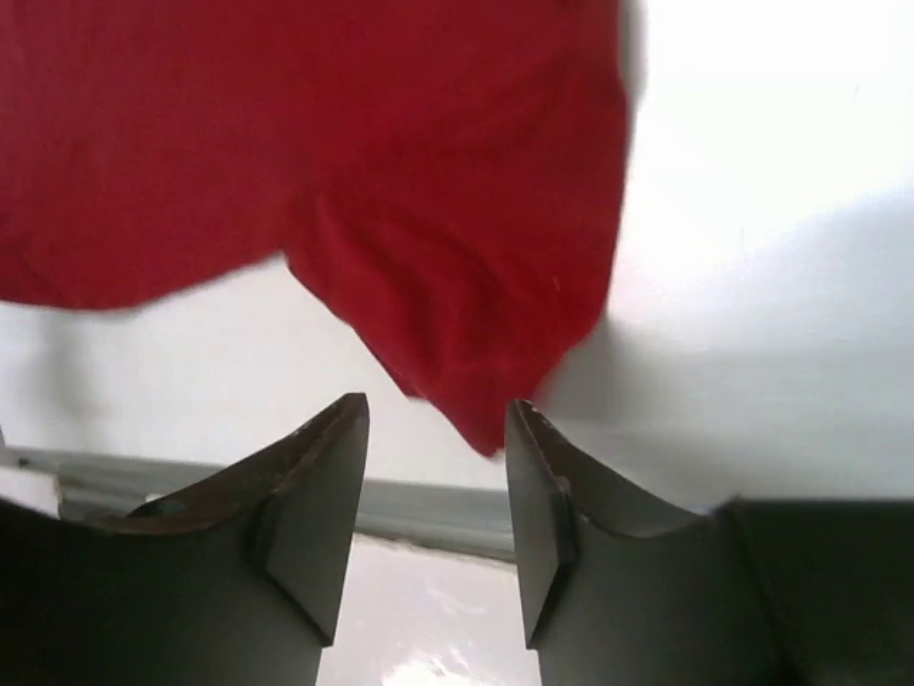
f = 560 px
What is the separation between the fingertips and the cloth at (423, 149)?
A) 30.5cm B) 14.1cm
B
